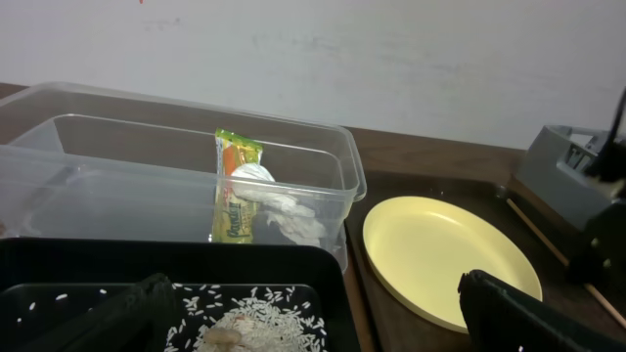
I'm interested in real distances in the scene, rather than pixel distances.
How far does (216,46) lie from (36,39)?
274mm

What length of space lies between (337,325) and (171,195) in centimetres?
16.5

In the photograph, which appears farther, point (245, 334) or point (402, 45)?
point (402, 45)

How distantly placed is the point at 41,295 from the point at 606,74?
914mm

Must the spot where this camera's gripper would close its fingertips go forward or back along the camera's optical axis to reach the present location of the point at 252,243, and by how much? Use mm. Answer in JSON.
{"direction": "forward", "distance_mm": 167}

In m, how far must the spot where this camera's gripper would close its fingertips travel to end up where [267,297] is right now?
0.192

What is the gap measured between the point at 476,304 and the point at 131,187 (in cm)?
24.9

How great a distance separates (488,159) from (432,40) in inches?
9.85

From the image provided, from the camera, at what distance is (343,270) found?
1.000 feet

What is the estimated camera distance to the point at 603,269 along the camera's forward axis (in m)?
0.301

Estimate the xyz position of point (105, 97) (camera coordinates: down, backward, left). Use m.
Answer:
(-0.083, -0.328, 0.219)

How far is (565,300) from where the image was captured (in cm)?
33.3

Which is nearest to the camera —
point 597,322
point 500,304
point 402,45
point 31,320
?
point 500,304

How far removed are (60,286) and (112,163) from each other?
109mm

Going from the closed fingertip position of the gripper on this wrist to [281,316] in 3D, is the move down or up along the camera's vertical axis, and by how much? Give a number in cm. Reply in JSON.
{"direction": "down", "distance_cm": 8.0}

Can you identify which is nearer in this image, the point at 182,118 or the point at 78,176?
the point at 78,176

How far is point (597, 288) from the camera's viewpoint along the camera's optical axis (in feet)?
1.149

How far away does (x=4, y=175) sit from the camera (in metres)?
0.237

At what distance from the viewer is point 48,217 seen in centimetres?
27.4

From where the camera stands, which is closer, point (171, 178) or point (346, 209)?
point (171, 178)

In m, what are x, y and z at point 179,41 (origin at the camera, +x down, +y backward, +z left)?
(-0.219, -0.513, 0.220)

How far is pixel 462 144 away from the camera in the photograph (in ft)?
2.149

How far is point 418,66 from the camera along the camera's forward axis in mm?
574

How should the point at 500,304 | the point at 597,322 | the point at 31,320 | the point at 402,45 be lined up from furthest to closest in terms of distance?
the point at 402,45, the point at 597,322, the point at 31,320, the point at 500,304

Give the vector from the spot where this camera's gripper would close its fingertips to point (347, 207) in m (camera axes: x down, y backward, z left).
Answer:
(-0.008, -0.169, -0.028)

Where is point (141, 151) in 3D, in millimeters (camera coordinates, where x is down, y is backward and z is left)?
(-29, -365, 201)

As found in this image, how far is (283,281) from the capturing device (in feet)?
0.924
